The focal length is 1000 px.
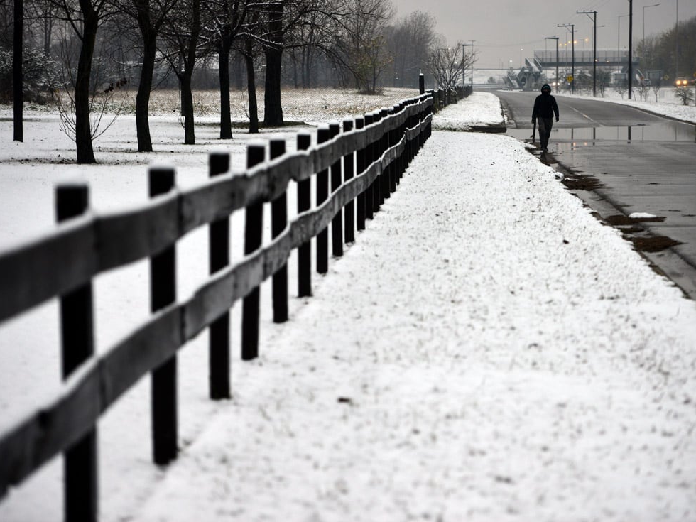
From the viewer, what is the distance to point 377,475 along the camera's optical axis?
13.4 feet

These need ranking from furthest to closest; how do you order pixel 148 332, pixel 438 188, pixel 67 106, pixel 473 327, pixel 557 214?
pixel 67 106 > pixel 438 188 > pixel 557 214 > pixel 473 327 > pixel 148 332

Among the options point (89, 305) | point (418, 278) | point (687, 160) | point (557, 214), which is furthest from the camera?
point (687, 160)

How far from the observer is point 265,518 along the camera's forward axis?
3662 millimetres

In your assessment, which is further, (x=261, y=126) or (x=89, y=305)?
(x=261, y=126)

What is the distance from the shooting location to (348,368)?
224 inches

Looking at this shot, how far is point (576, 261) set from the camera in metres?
9.22

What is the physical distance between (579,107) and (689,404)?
5274cm

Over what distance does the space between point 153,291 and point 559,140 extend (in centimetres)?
2683

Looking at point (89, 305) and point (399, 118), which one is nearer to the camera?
point (89, 305)

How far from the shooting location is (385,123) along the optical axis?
1318 cm

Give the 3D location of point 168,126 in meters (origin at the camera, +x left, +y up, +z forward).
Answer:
(6.82, 5.13, 38.15)

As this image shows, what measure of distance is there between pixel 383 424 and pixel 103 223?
2040mm

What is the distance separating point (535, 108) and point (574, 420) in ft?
70.2

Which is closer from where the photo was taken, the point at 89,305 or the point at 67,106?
the point at 89,305

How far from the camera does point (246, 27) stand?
29.5 meters

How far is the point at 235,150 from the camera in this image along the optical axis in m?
24.3

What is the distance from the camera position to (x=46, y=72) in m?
65.5

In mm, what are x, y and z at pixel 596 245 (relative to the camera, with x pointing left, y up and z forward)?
(-2527, 159, 10108)

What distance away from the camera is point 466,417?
4839 millimetres

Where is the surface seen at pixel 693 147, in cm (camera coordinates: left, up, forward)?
(-888, 292, 2555)

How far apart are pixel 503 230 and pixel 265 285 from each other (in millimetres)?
3605

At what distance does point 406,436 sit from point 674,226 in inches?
321
